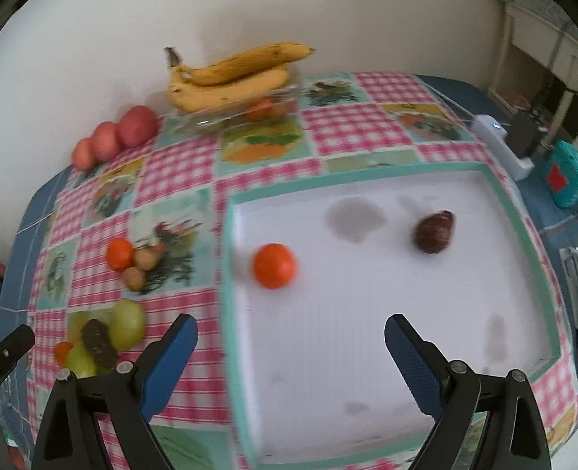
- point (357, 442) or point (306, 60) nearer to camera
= point (357, 442)
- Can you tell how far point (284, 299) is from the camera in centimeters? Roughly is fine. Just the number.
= 19
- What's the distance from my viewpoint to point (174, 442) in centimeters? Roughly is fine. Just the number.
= 14
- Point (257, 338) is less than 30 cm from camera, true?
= Yep.
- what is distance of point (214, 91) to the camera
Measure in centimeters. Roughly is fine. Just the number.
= 27
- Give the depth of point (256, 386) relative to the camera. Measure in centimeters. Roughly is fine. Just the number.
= 16
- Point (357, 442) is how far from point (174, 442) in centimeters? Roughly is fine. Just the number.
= 16
